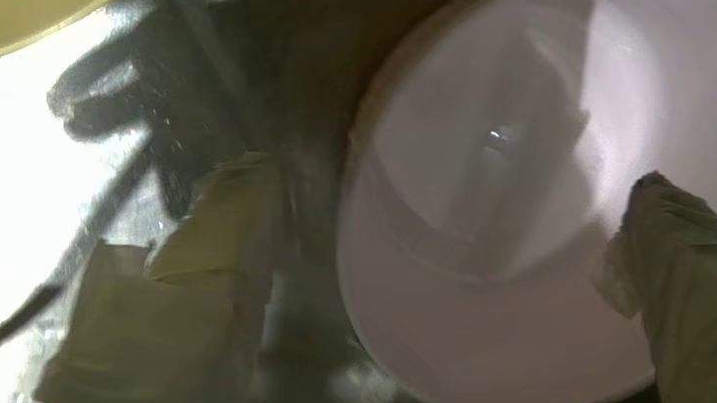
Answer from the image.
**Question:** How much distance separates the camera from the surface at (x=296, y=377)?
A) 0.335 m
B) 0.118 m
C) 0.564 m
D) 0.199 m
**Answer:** D)

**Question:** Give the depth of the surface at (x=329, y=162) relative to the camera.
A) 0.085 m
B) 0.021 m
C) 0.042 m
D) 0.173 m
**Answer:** D)

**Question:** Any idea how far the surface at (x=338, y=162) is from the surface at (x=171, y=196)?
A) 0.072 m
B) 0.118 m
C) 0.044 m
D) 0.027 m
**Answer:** C)

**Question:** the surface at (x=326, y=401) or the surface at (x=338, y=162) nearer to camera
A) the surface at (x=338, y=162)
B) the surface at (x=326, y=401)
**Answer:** A)

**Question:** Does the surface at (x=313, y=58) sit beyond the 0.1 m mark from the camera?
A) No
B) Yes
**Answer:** B)

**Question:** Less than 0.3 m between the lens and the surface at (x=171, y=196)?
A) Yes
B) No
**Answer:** A)

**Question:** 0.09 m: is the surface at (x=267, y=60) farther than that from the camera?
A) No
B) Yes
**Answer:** B)

